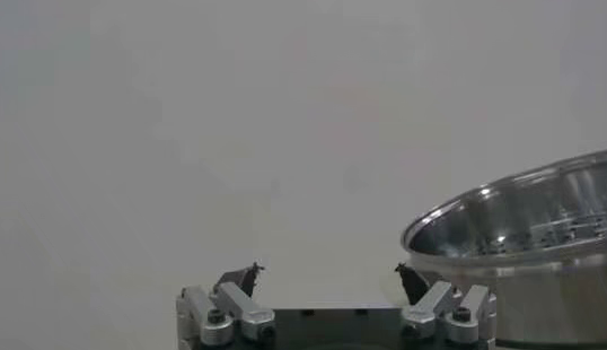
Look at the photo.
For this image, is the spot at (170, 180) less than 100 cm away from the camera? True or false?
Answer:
true
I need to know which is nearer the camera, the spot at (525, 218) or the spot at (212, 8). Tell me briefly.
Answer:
The spot at (525, 218), by the look of it.
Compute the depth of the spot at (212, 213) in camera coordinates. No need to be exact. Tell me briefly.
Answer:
Approximately 61 cm.
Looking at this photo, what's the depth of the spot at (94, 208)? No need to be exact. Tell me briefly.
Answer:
Roughly 58 cm.
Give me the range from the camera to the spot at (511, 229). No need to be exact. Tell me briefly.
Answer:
It's roughly 46 cm from the lens.
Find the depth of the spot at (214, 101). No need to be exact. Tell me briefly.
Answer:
Depth: 61 cm.
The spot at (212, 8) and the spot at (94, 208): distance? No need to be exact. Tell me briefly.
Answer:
Roughly 37 cm.
